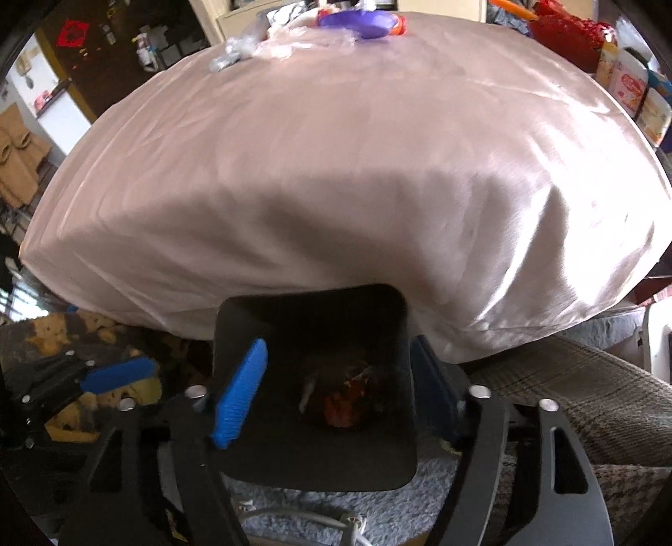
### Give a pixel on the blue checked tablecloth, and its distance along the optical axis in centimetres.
Not in the image.

### Not the pixel distance, the real one: how far is the point at (420,140) from the point at (148,126)?
25.6 centimetres.

### What's the z-distance of the pink satin tablecloth @ (336,167) from the camera?
10.2 centimetres.

